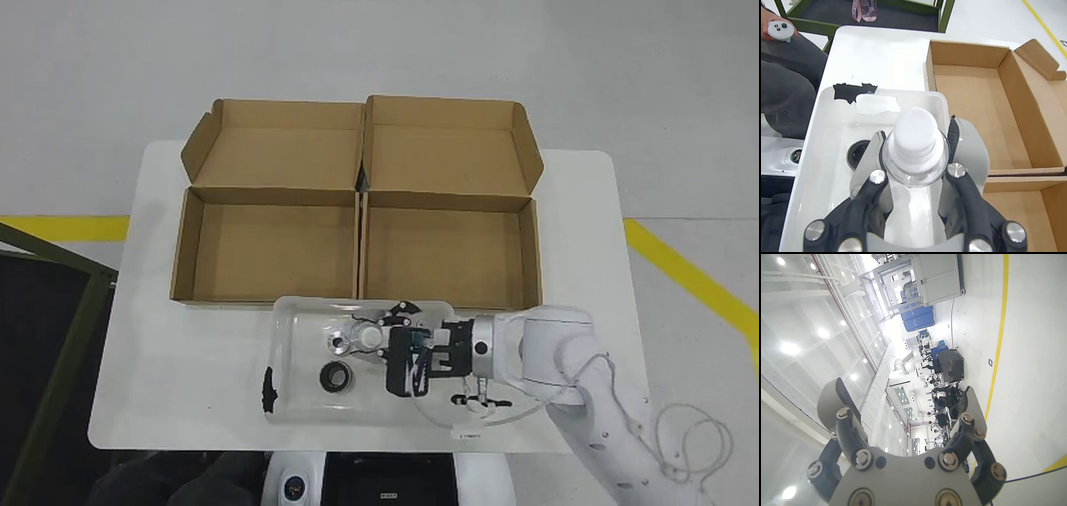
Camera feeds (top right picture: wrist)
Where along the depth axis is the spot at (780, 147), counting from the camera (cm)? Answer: about 55.8 cm
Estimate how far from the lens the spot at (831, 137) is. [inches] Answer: about 13.2 in
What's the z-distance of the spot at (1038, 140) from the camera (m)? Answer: about 0.332 m
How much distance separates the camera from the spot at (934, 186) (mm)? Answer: about 303 mm
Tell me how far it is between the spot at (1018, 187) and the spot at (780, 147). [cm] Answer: about 66.7 cm
